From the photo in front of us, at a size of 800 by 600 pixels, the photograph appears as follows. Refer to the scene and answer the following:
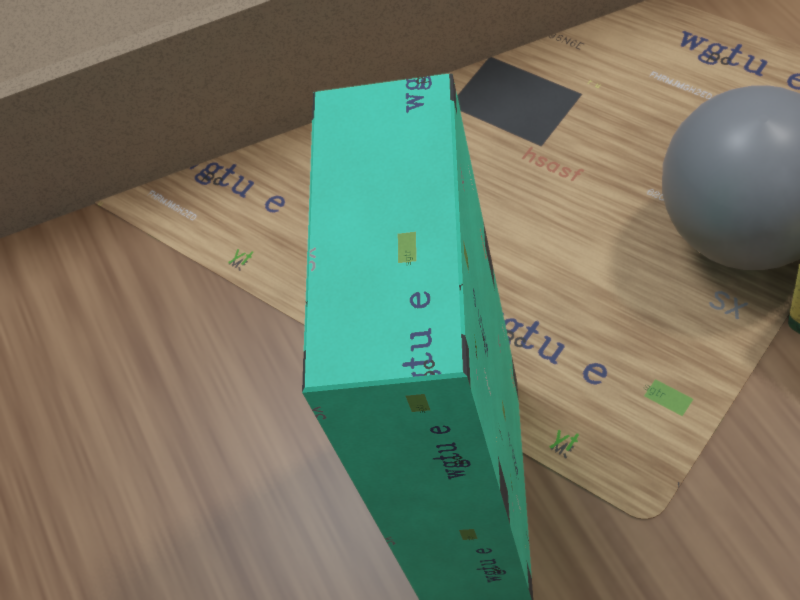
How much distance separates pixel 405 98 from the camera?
28.4 centimetres

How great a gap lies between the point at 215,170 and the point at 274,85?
0.049 metres

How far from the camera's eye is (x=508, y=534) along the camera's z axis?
0.322 meters

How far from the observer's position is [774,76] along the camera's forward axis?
18.91 inches

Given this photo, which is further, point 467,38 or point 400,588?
point 467,38

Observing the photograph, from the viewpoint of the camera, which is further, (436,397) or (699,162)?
(699,162)

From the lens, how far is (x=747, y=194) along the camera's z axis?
386 millimetres

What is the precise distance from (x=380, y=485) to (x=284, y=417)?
6.04 inches

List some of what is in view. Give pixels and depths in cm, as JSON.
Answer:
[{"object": "ball", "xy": [738, 178], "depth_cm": 38.6}]

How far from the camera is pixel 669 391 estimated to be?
415mm

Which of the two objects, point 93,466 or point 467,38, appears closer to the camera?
point 93,466

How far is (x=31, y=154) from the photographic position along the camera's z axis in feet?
1.573

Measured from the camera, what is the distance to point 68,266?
0.498m

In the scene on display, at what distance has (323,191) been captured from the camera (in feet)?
0.898

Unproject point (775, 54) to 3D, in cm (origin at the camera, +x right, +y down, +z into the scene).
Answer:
(16.0, -10.4, 48.6)

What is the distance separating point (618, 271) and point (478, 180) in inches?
2.92

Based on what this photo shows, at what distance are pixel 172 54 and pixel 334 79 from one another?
73 millimetres

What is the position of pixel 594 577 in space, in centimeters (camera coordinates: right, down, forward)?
(6.6, 9.4, 38.5)
